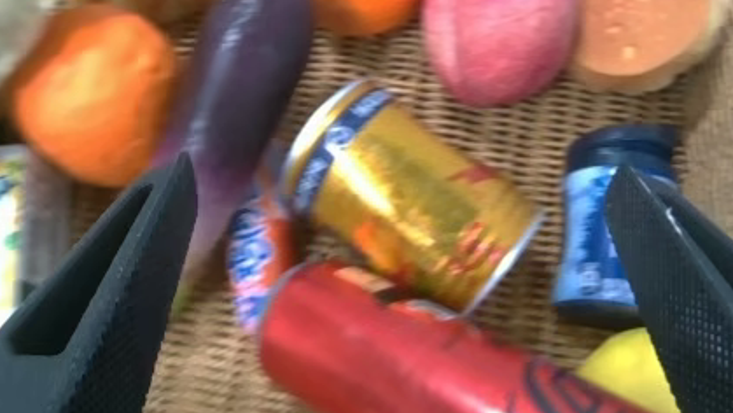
1. Compared with the point at column 347, row 95, is the cans @ column 483, row 394 farther from the camera? Yes or no?
No
2. i need the depth for the point at column 273, row 62
Answer in metres. Leave out the unit.
0.230
3. How far from the camera would you say the point at column 259, row 303 is? Answer in metres. Leave out the unit.
0.231
4. Need to know how much deeper the point at column 382, row 60 is than the point at column 595, row 321. Answer in metres. Leave out the unit.
0.070
